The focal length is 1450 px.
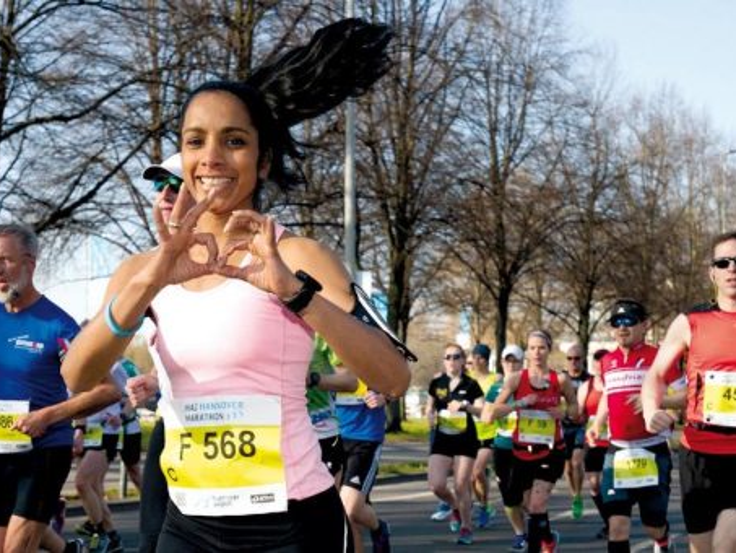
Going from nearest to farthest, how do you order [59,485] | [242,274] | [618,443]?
[242,274] → [59,485] → [618,443]

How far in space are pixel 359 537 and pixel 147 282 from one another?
7737 millimetres

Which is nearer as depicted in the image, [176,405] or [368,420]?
[176,405]

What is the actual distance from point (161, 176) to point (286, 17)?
16394 millimetres

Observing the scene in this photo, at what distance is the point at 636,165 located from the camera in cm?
4293

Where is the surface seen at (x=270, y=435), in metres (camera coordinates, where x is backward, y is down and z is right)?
(-3.38, 0.37, -0.23)

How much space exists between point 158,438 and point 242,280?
351 cm

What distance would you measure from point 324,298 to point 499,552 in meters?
10.5

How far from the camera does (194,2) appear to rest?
2080 cm

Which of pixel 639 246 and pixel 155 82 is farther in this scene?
pixel 639 246

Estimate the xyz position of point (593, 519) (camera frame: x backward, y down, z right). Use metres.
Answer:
(-16.79, 2.80, 2.61)

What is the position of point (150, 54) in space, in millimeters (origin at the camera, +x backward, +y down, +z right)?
(-20297, -3103, -3046)

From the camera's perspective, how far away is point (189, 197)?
3.42 meters

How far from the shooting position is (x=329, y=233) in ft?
92.5

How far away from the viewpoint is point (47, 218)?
808 inches

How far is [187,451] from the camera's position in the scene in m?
3.42

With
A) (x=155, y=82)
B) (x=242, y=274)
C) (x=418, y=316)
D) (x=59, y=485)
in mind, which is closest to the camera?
(x=242, y=274)

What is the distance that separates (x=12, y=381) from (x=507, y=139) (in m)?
30.1

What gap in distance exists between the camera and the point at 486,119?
34.5 metres

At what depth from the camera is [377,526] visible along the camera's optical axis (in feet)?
36.5

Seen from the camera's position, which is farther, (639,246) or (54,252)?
(639,246)

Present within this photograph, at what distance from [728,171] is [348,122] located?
31087mm

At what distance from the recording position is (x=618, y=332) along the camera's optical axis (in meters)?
10.7
